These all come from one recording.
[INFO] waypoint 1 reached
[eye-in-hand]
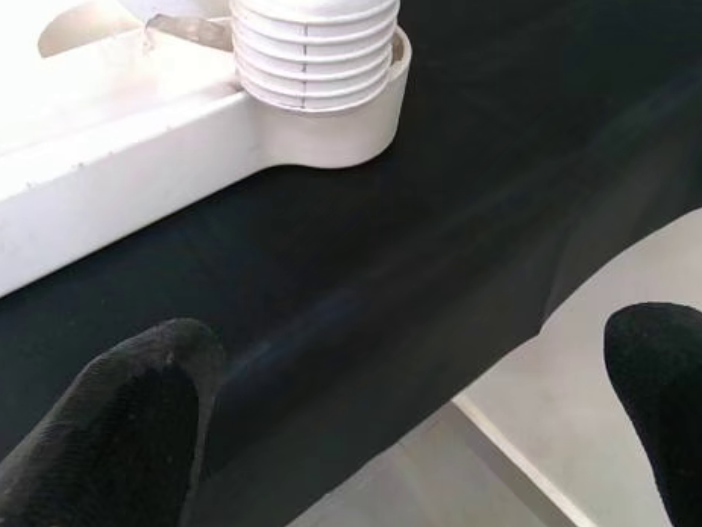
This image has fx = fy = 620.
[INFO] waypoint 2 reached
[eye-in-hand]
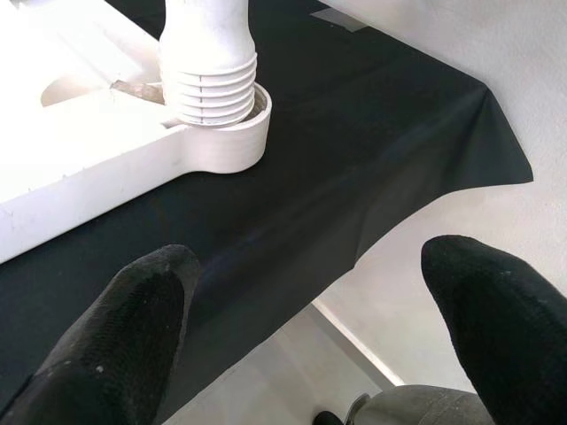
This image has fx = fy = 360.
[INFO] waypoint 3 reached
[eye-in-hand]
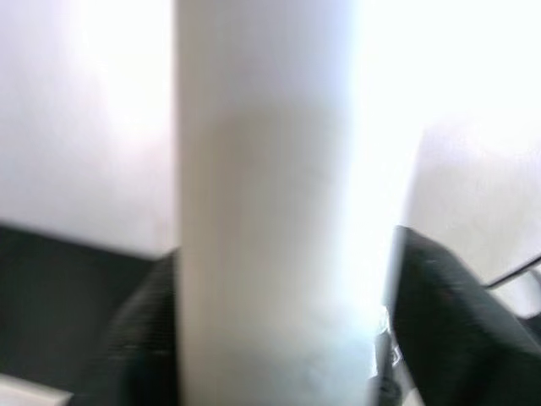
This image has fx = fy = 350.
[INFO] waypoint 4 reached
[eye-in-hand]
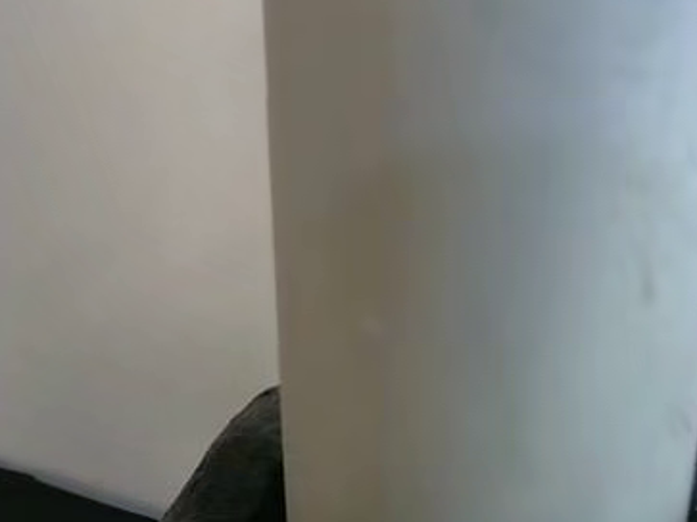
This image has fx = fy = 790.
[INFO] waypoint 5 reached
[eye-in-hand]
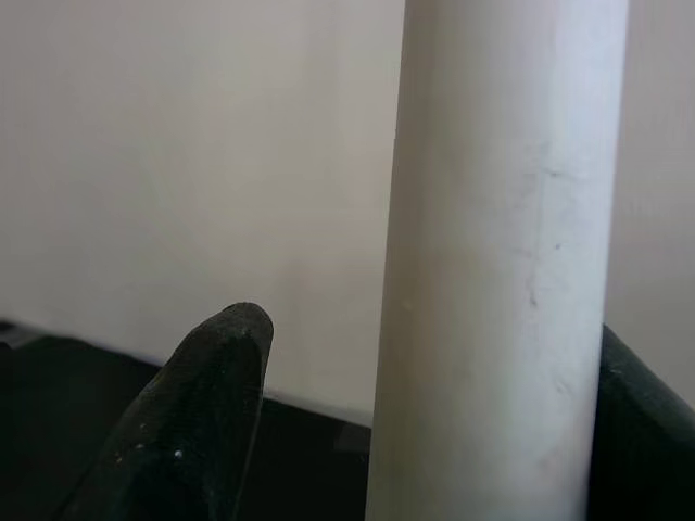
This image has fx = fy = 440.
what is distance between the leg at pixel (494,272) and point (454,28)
3.5 cm
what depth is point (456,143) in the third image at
40.6 cm
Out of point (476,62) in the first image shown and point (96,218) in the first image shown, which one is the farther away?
point (476,62) in the first image shown
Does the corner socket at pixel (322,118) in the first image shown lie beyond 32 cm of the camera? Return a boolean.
false
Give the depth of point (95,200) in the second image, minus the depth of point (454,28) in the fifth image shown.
13.3 cm
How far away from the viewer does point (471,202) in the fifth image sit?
6.1 cm
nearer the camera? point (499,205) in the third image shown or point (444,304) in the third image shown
point (444,304) in the third image shown
